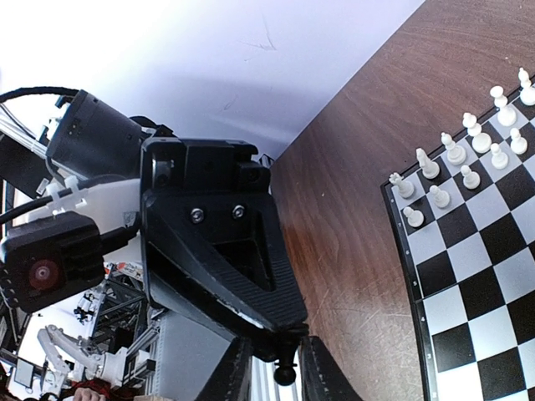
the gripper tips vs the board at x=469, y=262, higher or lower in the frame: Lower.
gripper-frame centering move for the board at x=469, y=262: 15 centimeters right; 3 centimeters down.
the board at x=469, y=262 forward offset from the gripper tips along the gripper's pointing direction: 8 centimeters.
